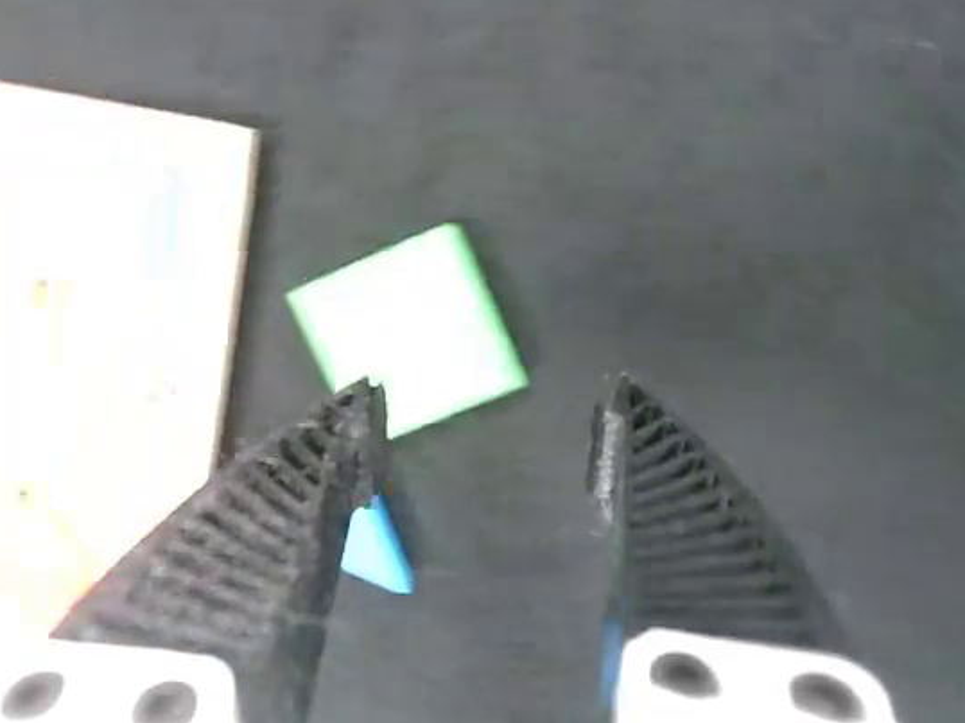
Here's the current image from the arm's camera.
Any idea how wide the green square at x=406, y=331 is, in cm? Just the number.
3.8
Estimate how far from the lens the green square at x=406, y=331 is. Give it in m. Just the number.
0.164
